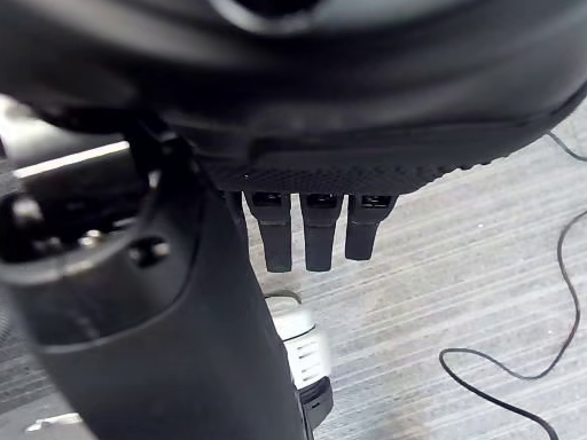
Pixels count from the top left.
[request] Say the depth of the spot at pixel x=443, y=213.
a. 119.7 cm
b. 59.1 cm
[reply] b
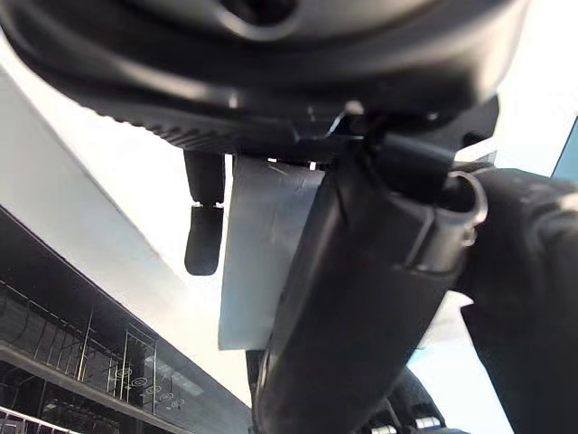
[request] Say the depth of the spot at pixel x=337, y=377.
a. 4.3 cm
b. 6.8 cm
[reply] b
